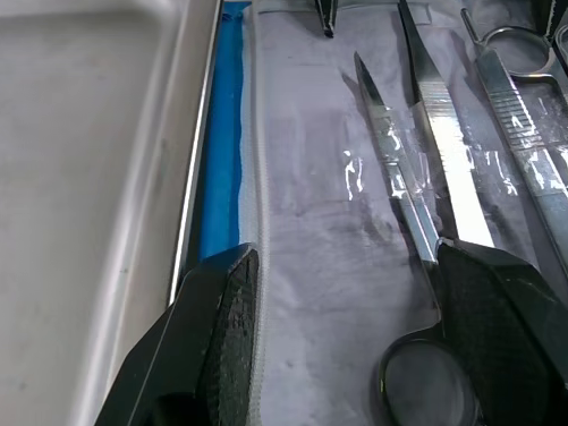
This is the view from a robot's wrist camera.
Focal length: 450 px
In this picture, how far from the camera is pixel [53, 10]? 17.0 cm, roughly.
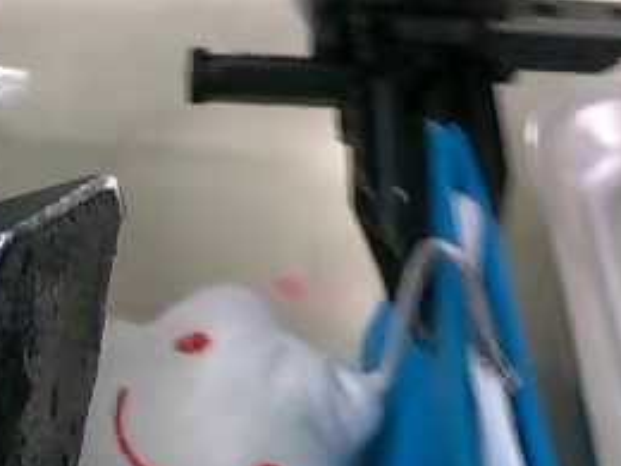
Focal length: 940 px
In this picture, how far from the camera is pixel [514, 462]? 13.6 cm, roughly.
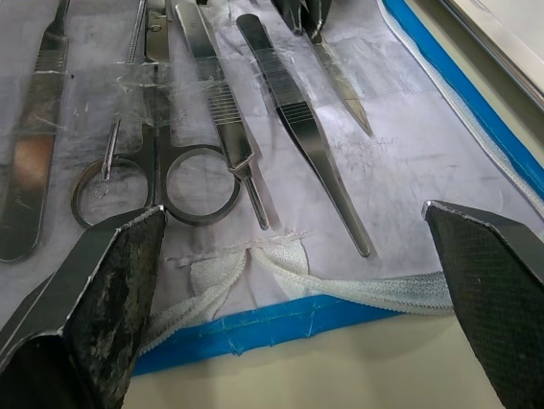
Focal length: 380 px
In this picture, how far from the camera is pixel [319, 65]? 14.7 cm, roughly.
